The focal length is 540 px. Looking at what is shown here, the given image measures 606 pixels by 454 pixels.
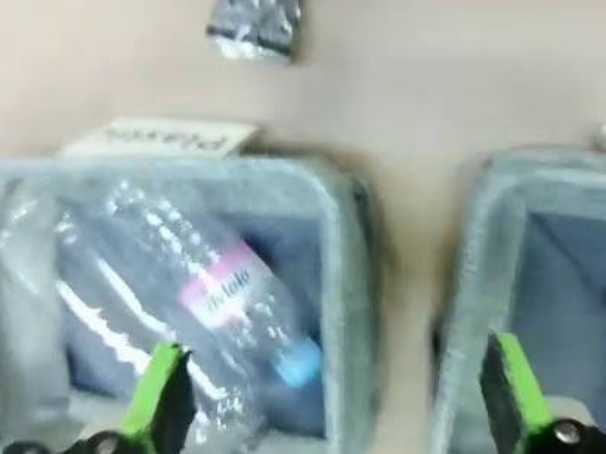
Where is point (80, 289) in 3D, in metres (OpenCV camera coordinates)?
(-0.181, 0.051, 0.412)

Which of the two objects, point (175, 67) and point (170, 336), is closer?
point (175, 67)

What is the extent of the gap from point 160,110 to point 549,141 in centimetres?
26.5

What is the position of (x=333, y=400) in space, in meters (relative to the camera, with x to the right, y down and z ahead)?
(0.015, 0.087, 0.262)

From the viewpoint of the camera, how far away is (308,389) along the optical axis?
14.78 inches

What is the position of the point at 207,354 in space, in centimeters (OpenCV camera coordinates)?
(-7.2, 9.5, 39.2)

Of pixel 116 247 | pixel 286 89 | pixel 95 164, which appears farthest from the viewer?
pixel 116 247

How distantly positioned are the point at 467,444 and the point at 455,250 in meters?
0.138

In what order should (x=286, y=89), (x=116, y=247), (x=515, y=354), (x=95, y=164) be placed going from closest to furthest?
(x=515, y=354)
(x=95, y=164)
(x=286, y=89)
(x=116, y=247)

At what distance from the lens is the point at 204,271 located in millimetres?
329

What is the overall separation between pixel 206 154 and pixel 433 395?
22.5 cm

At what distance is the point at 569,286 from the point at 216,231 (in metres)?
0.240

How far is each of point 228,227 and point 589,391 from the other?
0.276 m

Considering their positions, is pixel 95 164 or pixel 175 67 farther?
pixel 175 67

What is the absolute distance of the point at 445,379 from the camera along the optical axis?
263 millimetres

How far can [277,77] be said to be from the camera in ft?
1.131

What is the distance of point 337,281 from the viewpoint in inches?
10.04

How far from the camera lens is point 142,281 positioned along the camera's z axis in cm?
39.5

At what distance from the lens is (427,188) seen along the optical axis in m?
0.333

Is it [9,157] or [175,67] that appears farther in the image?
[9,157]

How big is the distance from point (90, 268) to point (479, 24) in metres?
0.336

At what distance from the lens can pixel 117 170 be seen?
29.4cm

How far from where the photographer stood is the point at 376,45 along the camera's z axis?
0.324 m
